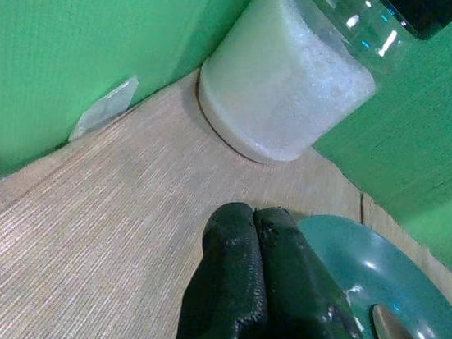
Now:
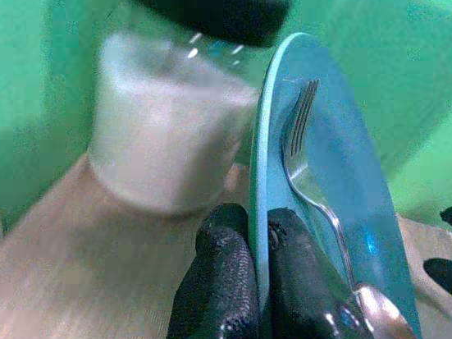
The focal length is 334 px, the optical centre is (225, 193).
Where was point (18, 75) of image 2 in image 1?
out of view
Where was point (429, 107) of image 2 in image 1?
out of view
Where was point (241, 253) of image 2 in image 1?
on the gripper
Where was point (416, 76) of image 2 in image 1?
out of view
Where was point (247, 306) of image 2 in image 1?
on the gripper
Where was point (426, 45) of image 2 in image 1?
out of view
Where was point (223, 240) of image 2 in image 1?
on the gripper
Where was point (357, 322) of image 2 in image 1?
on the gripper
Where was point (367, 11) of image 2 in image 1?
out of view
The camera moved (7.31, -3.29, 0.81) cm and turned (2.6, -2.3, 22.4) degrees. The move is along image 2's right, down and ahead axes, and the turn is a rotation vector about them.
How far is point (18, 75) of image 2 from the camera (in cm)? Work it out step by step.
Same point in image 1: out of view, so can't triangulate
Estimated depth ≈ 15.2 cm
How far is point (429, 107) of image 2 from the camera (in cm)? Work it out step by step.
Same point in image 1: out of view, so can't triangulate
Estimated depth ≈ 29.1 cm
